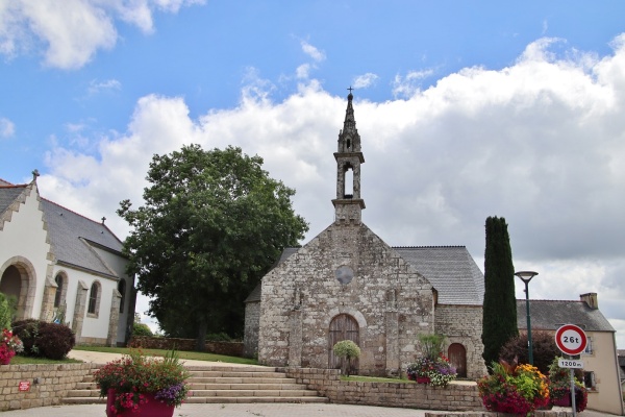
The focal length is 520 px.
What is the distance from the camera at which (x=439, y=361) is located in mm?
17547

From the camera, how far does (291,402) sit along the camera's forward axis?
16.9 m

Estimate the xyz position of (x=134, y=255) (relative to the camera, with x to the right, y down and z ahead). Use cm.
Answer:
(-1169, 312, 3394)

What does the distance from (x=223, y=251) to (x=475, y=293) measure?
592 inches

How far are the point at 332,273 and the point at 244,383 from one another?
9.25 m

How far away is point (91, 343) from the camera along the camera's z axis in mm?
30375

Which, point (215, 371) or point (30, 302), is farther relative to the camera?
point (30, 302)

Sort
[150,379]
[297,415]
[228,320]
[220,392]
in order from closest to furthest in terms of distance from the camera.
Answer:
1. [150,379]
2. [297,415]
3. [220,392]
4. [228,320]

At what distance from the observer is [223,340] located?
1375 inches

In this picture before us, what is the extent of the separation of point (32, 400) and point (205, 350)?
63.8 ft

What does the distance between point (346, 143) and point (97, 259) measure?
57.7 ft

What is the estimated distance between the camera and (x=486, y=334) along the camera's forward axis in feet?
76.2

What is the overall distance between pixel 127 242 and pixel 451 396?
24.4 meters

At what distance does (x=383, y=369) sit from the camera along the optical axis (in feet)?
79.5

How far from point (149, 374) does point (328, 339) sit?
15.7 meters

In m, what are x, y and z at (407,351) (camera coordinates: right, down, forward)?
(4.50, 6.76, 24.34)

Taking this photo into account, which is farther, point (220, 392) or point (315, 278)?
point (315, 278)

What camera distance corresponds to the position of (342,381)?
17.8 meters

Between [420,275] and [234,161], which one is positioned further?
[234,161]

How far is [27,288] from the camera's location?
77.7 ft

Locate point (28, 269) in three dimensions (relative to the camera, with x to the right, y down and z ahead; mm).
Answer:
(-13042, 2800, 23688)

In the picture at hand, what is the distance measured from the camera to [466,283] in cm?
2984

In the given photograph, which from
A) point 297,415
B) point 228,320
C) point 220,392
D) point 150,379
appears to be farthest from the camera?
point 228,320
